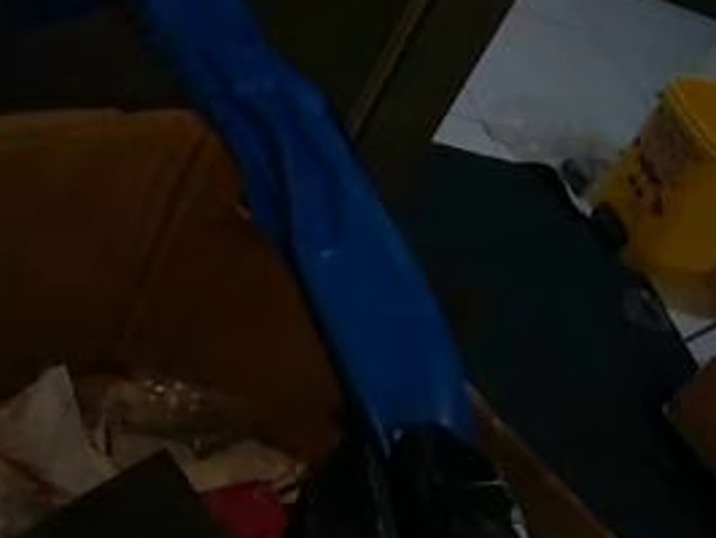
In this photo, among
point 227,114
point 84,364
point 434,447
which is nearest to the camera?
point 434,447

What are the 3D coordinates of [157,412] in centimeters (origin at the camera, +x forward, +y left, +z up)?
(51.9, 9.6, -6.9)

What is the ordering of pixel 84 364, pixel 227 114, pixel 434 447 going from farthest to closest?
pixel 84 364 → pixel 227 114 → pixel 434 447

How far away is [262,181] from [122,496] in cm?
23.8

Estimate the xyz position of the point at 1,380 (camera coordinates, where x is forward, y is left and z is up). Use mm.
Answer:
(519, 171, -54)

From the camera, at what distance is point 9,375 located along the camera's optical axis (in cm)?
52.0

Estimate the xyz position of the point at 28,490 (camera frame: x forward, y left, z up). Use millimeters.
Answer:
(389, 119, -80)

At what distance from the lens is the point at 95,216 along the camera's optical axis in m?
0.504

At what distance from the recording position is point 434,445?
9.7 cm

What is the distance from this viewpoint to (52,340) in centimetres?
53.0

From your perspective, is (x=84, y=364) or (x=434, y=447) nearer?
(x=434, y=447)

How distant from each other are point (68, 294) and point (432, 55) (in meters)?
0.271

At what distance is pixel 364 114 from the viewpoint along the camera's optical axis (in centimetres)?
67.8

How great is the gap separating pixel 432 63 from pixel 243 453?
272 mm

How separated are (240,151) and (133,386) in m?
0.421

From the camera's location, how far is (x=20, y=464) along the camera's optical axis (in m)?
0.410

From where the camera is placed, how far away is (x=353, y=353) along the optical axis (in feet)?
0.368

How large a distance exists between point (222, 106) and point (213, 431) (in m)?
0.423

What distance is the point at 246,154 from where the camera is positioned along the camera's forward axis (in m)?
0.125

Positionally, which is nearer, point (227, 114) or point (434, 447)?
point (434, 447)

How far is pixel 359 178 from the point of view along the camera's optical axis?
12.4cm

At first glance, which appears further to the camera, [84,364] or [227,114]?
[84,364]

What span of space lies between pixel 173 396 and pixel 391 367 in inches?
17.02
